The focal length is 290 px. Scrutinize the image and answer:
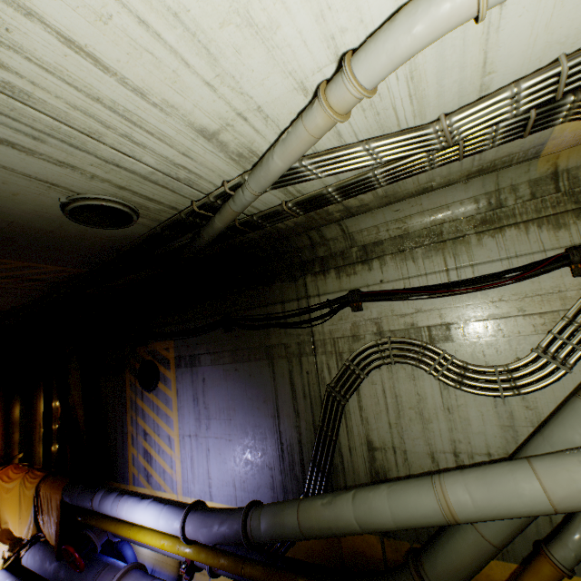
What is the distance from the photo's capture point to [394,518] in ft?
11.5

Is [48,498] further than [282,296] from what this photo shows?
Yes

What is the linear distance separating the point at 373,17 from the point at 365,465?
563 centimetres

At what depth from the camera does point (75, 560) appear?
6.46 metres

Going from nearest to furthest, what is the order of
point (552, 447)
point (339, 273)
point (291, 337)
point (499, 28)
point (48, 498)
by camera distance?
point (499, 28)
point (552, 447)
point (339, 273)
point (291, 337)
point (48, 498)

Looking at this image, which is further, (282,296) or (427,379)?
(282,296)

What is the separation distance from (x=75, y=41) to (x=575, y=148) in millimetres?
5224

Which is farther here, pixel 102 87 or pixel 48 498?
pixel 48 498

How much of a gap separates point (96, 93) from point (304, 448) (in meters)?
5.78

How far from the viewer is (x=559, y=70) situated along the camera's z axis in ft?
7.36

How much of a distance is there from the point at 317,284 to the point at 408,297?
1.67 m

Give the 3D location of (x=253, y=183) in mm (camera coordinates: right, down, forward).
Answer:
(-394, -1142, 3109)

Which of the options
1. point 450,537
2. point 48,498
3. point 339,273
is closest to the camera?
point 450,537

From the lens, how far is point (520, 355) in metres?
4.02

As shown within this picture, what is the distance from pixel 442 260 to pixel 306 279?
94.4 inches

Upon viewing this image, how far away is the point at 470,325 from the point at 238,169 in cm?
392

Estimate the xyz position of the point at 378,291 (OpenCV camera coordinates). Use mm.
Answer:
(1489, 23, 4938)

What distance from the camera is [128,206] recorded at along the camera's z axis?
3.63 metres

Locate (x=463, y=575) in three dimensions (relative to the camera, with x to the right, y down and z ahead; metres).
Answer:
(2.11, 3.47, 3.54)

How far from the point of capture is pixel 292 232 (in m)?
5.34

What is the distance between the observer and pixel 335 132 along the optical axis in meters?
2.82

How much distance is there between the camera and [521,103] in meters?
2.55

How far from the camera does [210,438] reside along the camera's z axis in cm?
659
